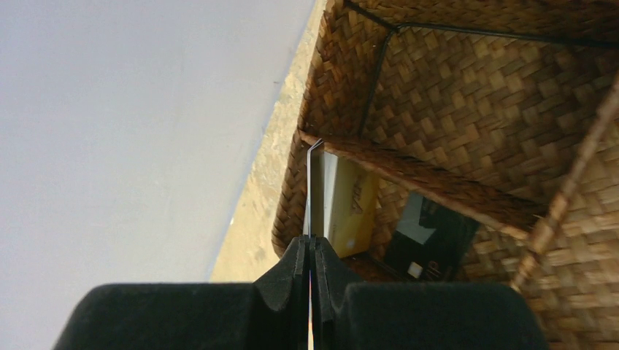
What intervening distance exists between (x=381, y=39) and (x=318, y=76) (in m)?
0.07

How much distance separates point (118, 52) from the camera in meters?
0.25

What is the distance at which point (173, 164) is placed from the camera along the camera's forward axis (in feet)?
1.10

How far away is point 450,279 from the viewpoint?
226 millimetres

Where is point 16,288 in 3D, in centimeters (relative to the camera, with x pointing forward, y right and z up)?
(31.9, -30.3, -11.2)

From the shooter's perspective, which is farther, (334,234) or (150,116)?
(150,116)

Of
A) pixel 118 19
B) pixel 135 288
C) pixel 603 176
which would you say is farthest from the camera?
pixel 118 19

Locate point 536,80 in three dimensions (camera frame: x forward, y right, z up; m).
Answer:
(0.184, 0.131, 0.058)

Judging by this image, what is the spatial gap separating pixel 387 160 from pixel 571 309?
0.14m

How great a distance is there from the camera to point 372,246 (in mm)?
266

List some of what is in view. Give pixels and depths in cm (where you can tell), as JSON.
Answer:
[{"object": "black card", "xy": [431, 233], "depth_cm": 23.3}, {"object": "thin credit card", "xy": [310, 189]}, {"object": "brown woven basket", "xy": [467, 95], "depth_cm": 21.1}, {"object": "yellow card", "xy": [350, 208], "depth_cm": 23.8}]

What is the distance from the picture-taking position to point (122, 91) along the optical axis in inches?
10.53

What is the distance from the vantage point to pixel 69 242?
1.055 ft

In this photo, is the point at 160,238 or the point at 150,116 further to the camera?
the point at 160,238

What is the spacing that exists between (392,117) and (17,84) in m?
0.28

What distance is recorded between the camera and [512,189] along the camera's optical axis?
0.643 ft

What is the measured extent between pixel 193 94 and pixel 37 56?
11.4cm

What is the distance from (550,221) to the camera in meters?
0.12
